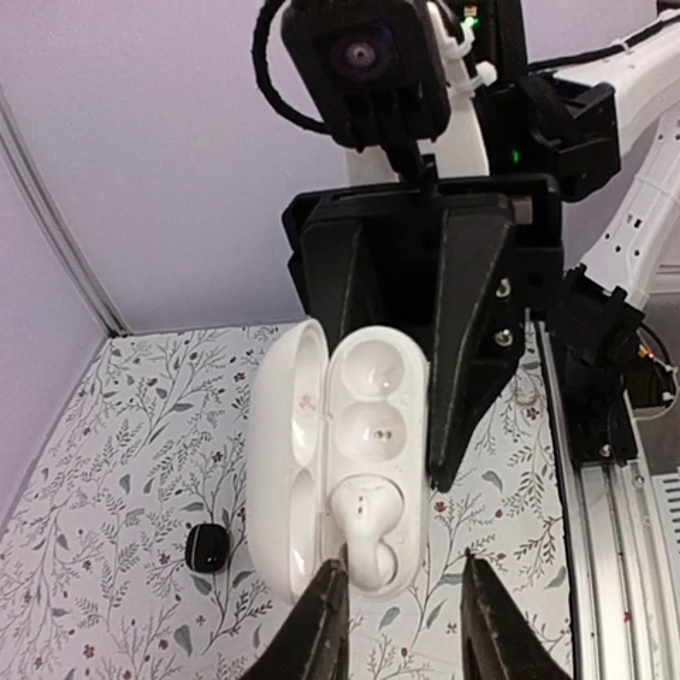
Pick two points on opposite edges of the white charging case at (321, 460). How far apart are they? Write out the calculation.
Physical size ≈ 3.9 cm
Opposite edges: (247, 461), (424, 459)
Apparent size = √((424 − 247)² + (461 − 459)²) = 177 px
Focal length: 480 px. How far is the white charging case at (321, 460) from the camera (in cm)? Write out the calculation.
Distance = focal length × physical size / apparent size = 480 × 3.9 / 177 = 10.6 cm
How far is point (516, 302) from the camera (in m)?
0.16
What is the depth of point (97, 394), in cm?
64.3
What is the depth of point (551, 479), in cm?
44.6
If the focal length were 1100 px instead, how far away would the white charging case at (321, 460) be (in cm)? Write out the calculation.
Distance = focal length × physical size / apparent size = 1100 × 3.9 / 177 = 24.2 cm
